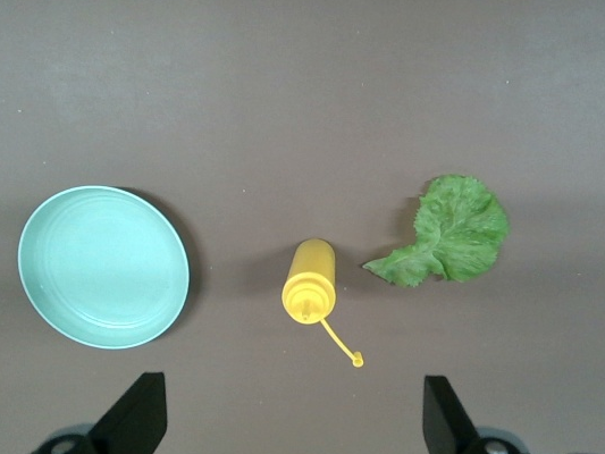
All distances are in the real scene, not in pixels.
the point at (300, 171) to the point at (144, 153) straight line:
17.8 centimetres
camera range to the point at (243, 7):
46.5 centimetres
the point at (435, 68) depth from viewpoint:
46.3 centimetres
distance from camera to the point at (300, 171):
50.0 centimetres
